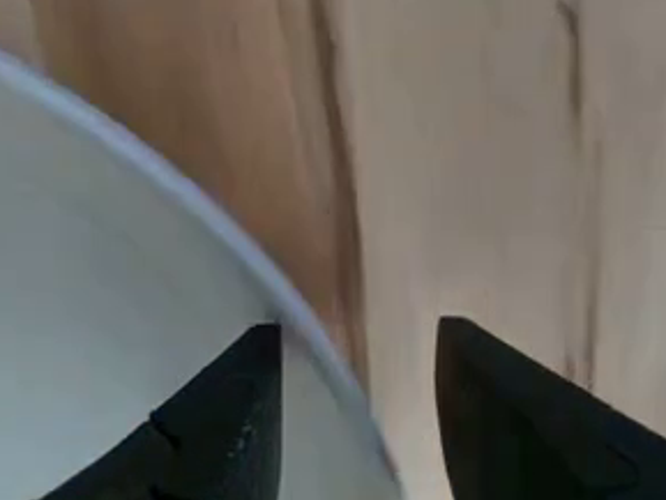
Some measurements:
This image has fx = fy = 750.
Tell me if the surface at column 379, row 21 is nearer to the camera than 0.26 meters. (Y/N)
Y.
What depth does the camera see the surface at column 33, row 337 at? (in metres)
0.129
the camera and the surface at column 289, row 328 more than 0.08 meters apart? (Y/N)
Y.
